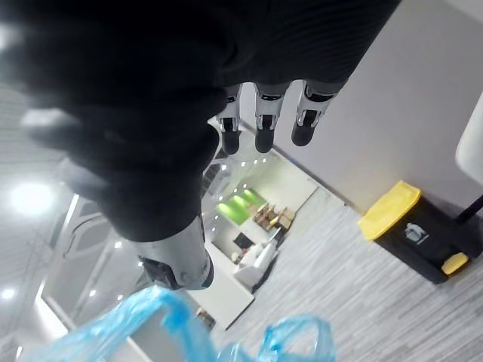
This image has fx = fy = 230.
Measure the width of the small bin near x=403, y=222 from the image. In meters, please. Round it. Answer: 0.31 meters
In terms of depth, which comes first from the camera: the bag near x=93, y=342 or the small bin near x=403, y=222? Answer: the bag
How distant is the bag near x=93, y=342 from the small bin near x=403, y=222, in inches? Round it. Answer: 53 inches
